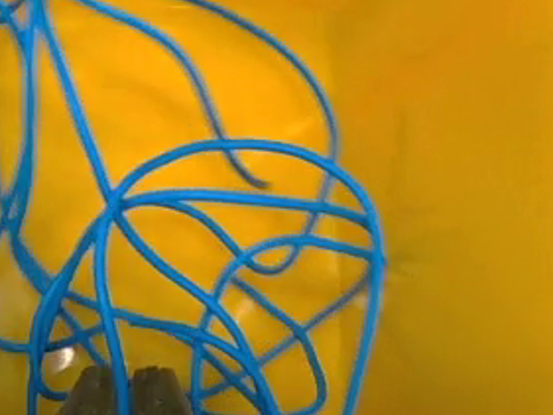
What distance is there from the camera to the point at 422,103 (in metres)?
0.15

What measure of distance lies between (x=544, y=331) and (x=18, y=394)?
0.328ft

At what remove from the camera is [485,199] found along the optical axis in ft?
0.44

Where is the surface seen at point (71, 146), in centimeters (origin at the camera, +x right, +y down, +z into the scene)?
(-4.5, -1.3, 16.8)

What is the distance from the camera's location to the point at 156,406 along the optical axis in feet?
0.37

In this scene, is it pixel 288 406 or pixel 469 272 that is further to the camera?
pixel 288 406

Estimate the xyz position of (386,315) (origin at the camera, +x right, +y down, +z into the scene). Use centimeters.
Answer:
(2.2, 2.2, 16.2)

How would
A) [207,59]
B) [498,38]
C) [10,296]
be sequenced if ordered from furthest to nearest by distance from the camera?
1. [207,59]
2. [10,296]
3. [498,38]

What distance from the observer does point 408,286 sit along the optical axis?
0.508 feet

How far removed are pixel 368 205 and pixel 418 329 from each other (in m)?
0.03

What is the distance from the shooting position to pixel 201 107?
0.18 meters

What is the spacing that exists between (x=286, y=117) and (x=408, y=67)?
0.118ft

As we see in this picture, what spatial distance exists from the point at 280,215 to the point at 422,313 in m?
0.04

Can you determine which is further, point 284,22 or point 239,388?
point 284,22

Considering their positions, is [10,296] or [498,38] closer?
[498,38]

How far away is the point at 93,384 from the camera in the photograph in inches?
4.89

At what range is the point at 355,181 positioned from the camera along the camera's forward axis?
0.18m

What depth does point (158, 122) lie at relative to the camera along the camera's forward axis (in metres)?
0.18

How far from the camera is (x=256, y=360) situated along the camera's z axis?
0.17m

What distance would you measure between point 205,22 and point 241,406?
0.09 meters

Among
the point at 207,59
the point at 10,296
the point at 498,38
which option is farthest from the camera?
the point at 207,59

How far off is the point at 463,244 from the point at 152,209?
0.07m

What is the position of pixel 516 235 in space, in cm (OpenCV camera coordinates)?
(3.7, 0.5, 12.7)
